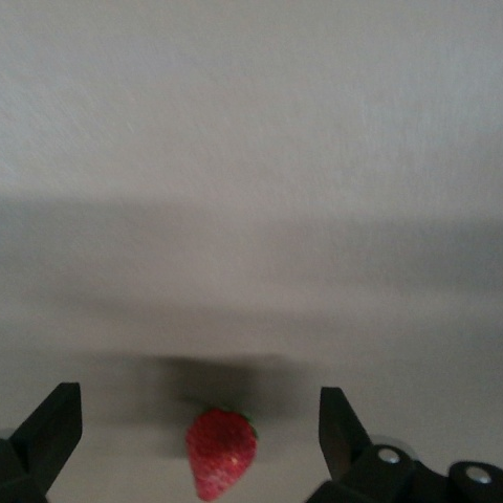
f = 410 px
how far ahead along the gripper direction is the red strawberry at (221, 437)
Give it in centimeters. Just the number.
0.9
